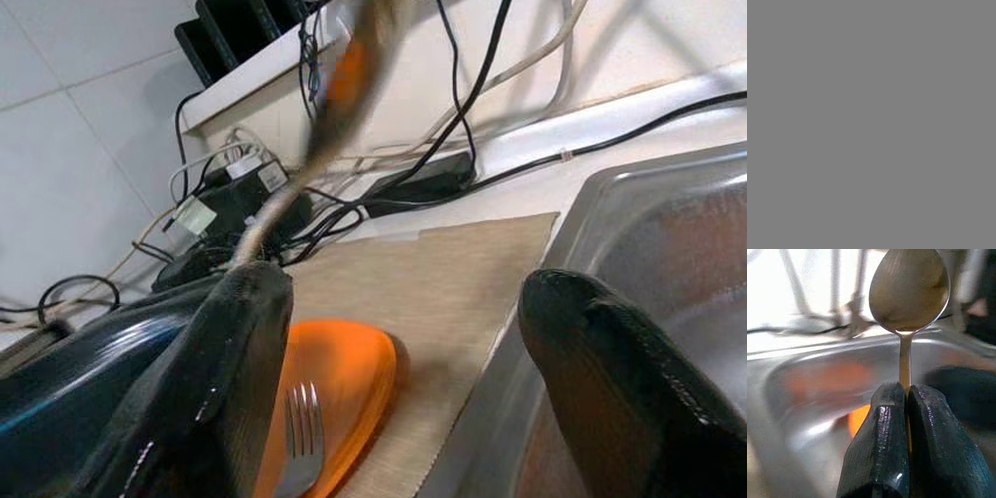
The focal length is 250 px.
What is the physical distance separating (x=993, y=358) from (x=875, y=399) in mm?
557

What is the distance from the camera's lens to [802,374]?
0.447 meters

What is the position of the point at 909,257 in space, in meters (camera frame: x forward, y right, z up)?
(0.137, 0.021, 0.065)

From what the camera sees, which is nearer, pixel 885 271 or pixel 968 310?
pixel 885 271

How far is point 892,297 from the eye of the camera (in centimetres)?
13.7

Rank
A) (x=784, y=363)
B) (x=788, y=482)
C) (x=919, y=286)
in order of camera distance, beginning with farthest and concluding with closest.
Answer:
1. (x=784, y=363)
2. (x=788, y=482)
3. (x=919, y=286)

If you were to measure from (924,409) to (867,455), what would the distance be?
0.076 ft

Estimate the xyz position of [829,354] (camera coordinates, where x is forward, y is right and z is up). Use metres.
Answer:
(0.478, -0.080, 0.036)

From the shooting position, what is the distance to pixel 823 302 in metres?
0.535

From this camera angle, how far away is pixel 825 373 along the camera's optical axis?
19.18 inches

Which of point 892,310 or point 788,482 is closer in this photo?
point 892,310

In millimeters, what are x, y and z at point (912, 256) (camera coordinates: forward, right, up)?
(136, 23, 65)

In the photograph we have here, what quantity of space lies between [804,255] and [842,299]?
0.404 ft

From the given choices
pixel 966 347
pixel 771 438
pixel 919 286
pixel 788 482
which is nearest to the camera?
pixel 919 286

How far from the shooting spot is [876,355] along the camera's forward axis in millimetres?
553

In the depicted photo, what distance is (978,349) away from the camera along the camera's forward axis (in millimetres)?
593

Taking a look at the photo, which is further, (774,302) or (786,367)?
(774,302)

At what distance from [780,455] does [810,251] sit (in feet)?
1.240

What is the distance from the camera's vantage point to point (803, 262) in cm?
46.7

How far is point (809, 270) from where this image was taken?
482 millimetres

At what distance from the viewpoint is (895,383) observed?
0.105m

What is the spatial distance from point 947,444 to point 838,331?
507 millimetres

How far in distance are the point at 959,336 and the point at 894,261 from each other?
565mm
